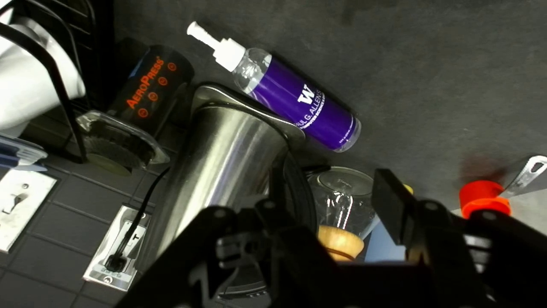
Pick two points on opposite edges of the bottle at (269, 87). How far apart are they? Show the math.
Actual size ≈ 4.4 cm
Edges: (259, 101), (285, 66)
Size in pixels = √((285 − 259)² + (101 − 66)²) = 44 px
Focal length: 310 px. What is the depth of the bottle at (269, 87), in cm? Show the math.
Distance = focal length × actual size ÷ size in pixels = 310 × 4.4 ÷ 44 = 31.0 cm
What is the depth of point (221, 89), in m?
0.41
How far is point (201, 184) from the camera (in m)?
0.38
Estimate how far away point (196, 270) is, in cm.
8.9
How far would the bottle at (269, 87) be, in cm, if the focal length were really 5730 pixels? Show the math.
Distance = focal length × actual size ÷ size in pixels = 5730 × 4.4 ÷ 44 = 573.0 cm
